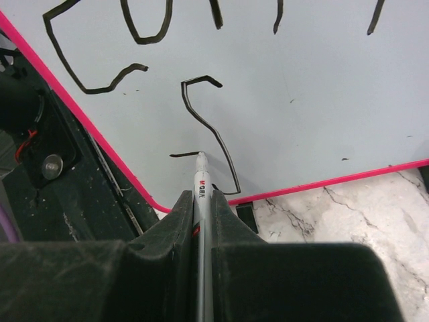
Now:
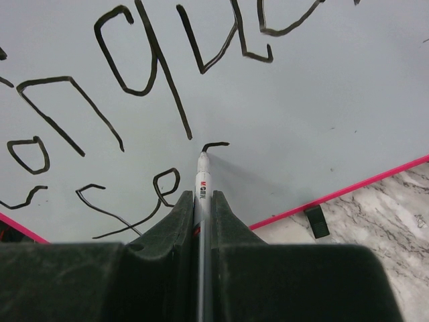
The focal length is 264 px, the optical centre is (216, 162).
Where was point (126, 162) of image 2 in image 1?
[270, 50]
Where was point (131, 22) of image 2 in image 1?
out of view
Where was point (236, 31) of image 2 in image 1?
out of view
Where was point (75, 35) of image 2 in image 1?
out of view
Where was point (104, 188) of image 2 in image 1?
[222, 86]
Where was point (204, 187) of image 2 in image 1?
moved
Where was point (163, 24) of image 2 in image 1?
out of view
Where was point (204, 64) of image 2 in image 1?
out of view
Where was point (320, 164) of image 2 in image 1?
out of view
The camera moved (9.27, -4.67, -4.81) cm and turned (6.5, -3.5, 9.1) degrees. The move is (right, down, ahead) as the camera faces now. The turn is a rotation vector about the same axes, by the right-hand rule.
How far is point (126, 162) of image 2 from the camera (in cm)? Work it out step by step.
Match in image 1: (270, 50)
Lens distortion: small
With the camera's turn undone = (270, 50) rotated by (-6.5, 3.5, -9.1) degrees = (269, 75)
Shift in x = 269 - 126 = 143 px
Pixels from centre = 269 - 216 = 53 px
Depth = (focal length * move right - pixels from centre * move ahead) / shift = (264 * 9.27 - 53 * (-4.81)) / 143 = (2447.28 - (-254.93)) / 143 = 2702.21 / 143 = 18.9 cm
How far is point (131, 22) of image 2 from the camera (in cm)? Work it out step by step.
Match in image 1: out of view, so can't triangulate
Depth by eye ~ 13.5 cm
